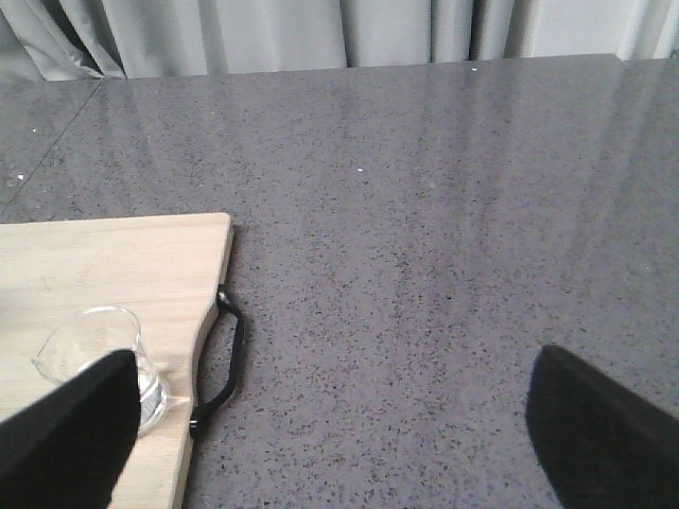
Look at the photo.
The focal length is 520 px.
The lateral move that lines the hand up with the black loop handle is 79 mm left.
In the gripper's frame, the black loop handle sits relative to its pointing line, up or down, at 124 mm down.
